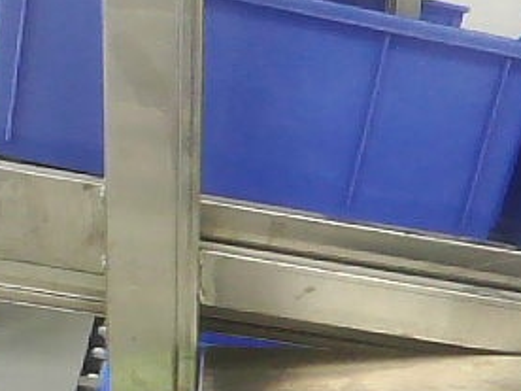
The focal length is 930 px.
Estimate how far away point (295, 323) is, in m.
0.66
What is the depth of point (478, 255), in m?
0.69
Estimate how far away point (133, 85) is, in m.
0.59
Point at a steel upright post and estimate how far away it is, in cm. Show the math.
Position in the image: (151, 182)
Opposite edges: (104, 183), (199, 183)
Size in pixels = 199 - 104 = 95 px
Actual size ~ 6.2 cm
Depth = focal length * actual size / size in pixels = 930 * 6.2 / 95 = 60.7 cm
